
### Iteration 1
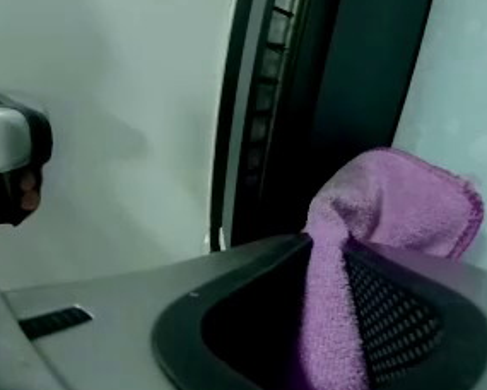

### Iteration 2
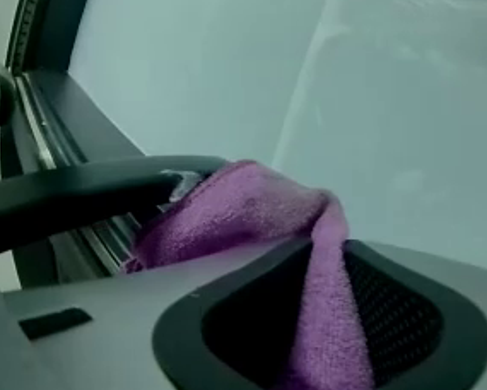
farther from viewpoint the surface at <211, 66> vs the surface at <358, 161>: the surface at <211, 66>
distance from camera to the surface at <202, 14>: 172 mm
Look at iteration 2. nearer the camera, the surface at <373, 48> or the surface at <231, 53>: the surface at <373, 48>
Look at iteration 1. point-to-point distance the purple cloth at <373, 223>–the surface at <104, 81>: 213 mm
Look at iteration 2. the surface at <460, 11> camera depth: 69 mm
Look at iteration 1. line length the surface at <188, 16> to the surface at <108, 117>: 104 mm
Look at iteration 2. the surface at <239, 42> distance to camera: 155 mm
